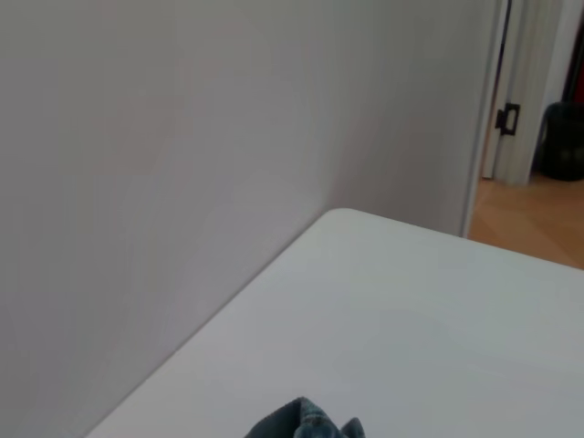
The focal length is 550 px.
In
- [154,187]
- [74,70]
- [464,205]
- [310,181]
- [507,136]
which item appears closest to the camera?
[74,70]

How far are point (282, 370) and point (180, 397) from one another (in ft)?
0.290

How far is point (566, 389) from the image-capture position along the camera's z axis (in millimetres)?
446

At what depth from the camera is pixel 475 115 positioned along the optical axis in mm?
1205

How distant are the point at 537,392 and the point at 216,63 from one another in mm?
369

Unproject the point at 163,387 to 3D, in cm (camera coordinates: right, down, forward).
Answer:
(-10.4, 14.1, 47.6)

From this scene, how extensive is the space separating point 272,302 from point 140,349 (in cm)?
14.1

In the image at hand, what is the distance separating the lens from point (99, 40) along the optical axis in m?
0.359

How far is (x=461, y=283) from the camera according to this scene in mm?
563

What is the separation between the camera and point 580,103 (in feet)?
6.873

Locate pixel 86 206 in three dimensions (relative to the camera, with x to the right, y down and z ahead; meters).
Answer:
(-0.137, -0.010, 0.384)

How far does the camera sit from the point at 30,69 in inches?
12.83

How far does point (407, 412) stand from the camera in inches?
17.25

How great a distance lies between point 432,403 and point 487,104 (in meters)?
0.942

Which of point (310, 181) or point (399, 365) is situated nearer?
point (399, 365)

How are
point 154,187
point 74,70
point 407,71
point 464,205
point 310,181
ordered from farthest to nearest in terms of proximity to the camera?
point 464,205
point 407,71
point 310,181
point 154,187
point 74,70

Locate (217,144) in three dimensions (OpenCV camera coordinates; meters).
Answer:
(-0.059, -0.067, 0.484)

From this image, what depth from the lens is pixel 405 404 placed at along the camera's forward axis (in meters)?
0.444

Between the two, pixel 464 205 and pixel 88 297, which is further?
pixel 464 205

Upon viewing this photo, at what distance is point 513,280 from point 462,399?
167 mm

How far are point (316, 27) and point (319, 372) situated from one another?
33.9 cm

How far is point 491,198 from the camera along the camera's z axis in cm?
204.4

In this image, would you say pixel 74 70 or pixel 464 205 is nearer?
pixel 74 70
